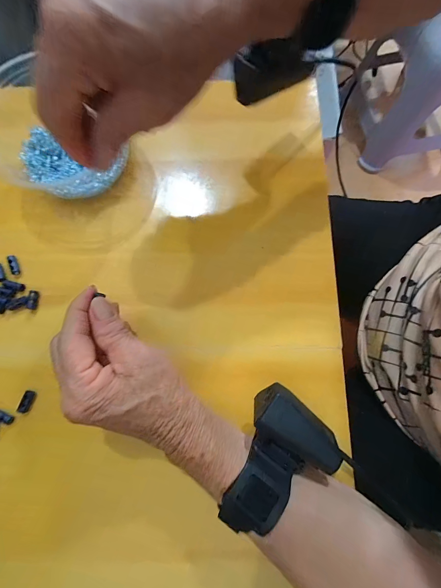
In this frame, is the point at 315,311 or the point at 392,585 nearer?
the point at 392,585

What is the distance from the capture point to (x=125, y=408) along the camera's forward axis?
17.1cm

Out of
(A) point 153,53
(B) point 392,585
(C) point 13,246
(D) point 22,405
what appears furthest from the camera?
(C) point 13,246

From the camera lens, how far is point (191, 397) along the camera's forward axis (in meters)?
0.197

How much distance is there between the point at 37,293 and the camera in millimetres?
257

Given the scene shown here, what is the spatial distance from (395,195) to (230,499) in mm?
975

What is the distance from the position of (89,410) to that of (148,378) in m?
0.039

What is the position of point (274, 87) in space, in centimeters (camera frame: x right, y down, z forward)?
(4.5, -17.4, 22.5)

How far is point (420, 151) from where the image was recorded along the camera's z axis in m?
0.777

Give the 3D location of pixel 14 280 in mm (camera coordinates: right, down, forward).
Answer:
(-199, -13, 259)

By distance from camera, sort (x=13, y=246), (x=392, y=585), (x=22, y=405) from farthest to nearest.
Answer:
(x=13, y=246) → (x=22, y=405) → (x=392, y=585)

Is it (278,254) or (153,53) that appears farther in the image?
(278,254)

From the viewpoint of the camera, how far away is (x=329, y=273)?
25.7 cm

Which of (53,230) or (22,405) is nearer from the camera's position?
(22,405)

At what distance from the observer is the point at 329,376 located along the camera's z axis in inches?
9.55

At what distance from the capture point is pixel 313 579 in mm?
172

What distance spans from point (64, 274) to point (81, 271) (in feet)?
0.053

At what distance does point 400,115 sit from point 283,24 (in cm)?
78.1

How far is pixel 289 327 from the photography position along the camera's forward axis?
0.833 feet

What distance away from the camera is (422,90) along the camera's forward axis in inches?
26.07

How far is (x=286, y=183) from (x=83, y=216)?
213 mm

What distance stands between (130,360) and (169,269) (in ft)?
0.346

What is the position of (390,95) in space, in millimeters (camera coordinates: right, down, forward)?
(438, -512, 690)
